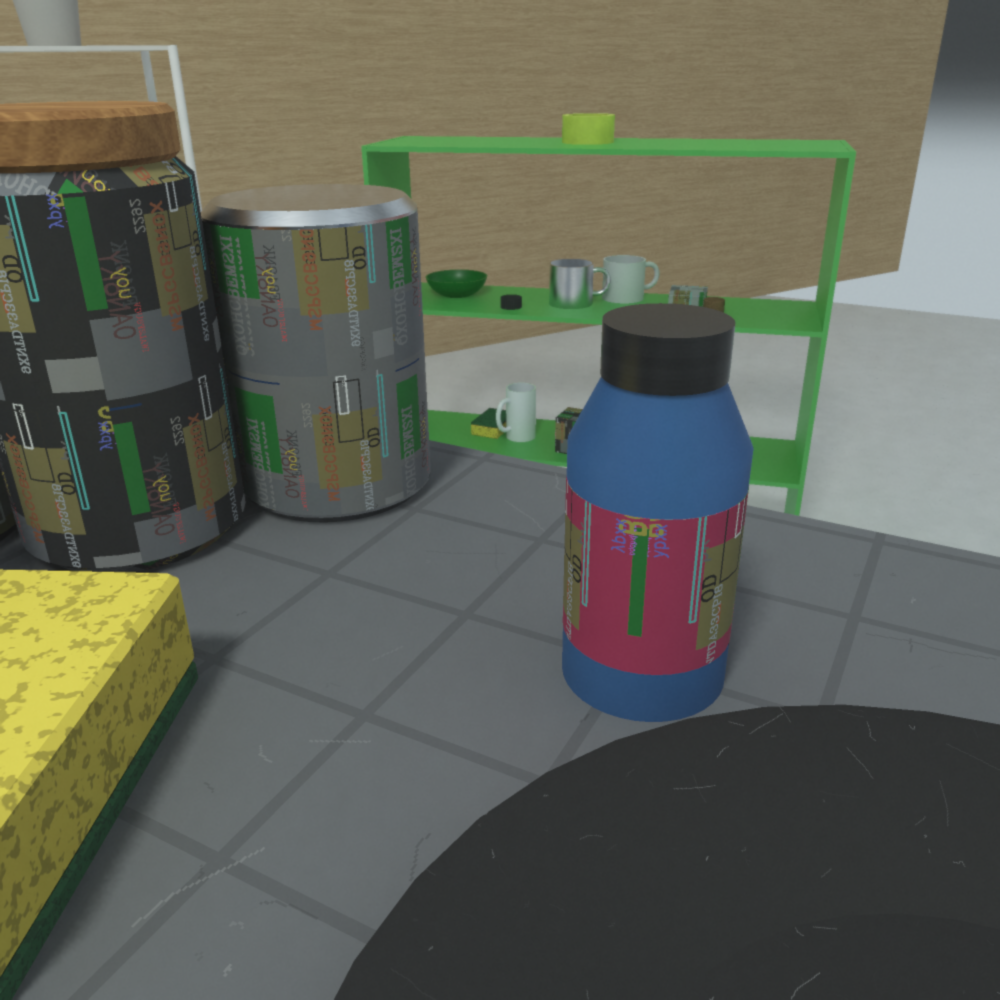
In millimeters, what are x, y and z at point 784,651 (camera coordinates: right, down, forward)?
(81, 43, 254)

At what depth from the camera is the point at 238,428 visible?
32.3 cm

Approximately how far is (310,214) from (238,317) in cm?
4.4

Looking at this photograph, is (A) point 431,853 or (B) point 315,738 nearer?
(A) point 431,853

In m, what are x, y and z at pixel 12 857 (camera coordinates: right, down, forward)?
(-0.088, 0.064, 0.161)

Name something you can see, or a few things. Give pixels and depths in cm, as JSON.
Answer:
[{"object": "can", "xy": [322, 346], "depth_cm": 29.4}, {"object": "jar", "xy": [109, 341], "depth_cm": 26.0}]

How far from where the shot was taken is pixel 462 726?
22.7 centimetres

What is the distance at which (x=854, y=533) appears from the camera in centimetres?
31.6

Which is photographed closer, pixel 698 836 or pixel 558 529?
pixel 698 836

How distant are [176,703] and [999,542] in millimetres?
2336

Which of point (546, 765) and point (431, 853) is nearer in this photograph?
point (431, 853)

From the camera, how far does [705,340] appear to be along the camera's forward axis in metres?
0.192

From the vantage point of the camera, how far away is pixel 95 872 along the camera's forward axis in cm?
18.8

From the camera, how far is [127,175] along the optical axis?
0.250 metres

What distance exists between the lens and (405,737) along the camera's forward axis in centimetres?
22.4

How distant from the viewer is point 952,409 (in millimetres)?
2977

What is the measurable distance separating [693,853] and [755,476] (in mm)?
1679

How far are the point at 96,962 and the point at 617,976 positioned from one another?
0.098 m
